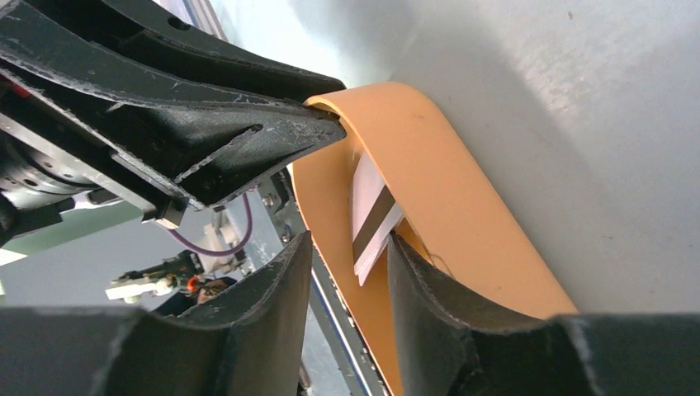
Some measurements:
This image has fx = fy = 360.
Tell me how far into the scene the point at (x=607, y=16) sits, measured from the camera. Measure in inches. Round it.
Somewhere near 3 inches.

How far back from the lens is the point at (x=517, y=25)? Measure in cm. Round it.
Around 10 centimeters.

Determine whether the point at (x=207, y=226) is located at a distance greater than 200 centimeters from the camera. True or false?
false

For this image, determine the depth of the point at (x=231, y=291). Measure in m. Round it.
The depth is 0.09 meters.

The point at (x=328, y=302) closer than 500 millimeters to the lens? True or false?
true

